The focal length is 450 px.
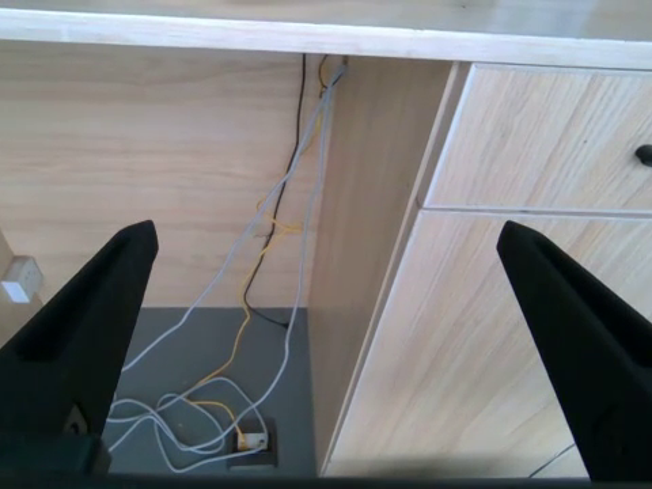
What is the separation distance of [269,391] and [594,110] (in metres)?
0.942

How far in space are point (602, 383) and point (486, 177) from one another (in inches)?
13.17

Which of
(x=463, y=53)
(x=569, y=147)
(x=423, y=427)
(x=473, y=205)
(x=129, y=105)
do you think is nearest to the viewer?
(x=463, y=53)

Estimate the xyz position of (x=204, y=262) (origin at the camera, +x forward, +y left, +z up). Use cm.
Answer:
(110.9, 31.0, -4.9)

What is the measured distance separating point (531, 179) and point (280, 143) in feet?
1.851

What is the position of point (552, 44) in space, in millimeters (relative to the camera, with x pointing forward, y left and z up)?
(310, -152, 135)

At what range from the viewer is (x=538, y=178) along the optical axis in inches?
16.08

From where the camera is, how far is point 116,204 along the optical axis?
96.2 cm

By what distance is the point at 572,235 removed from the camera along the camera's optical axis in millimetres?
479

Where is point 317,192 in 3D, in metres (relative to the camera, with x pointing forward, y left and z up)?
(0.962, 0.020, 0.111)

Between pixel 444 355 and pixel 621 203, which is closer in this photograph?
pixel 621 203

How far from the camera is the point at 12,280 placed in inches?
39.15

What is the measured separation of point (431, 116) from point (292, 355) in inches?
35.86

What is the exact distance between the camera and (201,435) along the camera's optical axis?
101.3 cm

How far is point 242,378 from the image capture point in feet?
3.633

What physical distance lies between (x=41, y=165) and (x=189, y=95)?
358 millimetres

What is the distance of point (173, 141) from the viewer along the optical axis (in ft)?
2.841

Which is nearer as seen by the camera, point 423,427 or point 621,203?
point 621,203

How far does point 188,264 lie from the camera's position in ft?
3.641

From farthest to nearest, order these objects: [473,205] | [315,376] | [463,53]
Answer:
[315,376]
[473,205]
[463,53]

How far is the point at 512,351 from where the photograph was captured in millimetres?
577

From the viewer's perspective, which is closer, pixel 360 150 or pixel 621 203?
pixel 621 203

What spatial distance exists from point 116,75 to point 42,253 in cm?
54.1
